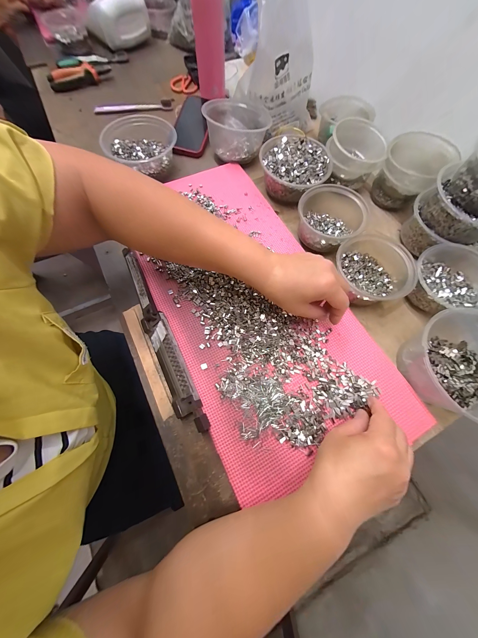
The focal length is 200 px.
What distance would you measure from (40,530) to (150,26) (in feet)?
3.698

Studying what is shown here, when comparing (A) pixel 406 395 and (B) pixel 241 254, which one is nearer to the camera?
(B) pixel 241 254

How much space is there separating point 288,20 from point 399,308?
52.7cm

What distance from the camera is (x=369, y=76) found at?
437 millimetres

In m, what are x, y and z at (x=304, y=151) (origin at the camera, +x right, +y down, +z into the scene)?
(0.124, -0.316, 0.381)

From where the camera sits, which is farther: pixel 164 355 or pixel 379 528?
pixel 379 528

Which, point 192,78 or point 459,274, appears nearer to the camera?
point 459,274

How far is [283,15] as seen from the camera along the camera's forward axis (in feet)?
1.087

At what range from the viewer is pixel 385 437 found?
0.196m

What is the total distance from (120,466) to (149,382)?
217 millimetres

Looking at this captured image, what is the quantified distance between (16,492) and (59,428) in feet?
0.165

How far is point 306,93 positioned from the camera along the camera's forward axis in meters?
0.415

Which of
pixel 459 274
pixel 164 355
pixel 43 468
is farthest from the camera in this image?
pixel 459 274

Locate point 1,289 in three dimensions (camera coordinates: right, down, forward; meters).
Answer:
(-0.214, -0.026, 0.181)

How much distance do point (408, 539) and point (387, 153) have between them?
1.209m

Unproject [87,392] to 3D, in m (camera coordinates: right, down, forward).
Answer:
(-0.191, 0.092, 0.254)

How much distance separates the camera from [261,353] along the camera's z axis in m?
0.291

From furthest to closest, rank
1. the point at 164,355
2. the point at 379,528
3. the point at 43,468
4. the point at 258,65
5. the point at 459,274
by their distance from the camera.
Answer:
the point at 379,528
the point at 258,65
the point at 459,274
the point at 164,355
the point at 43,468

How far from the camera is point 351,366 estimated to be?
0.953 feet

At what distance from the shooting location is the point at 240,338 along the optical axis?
29.9 cm

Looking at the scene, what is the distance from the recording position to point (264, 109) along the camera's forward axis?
405mm

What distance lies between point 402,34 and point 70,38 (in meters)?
0.821

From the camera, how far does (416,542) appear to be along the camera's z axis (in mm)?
712
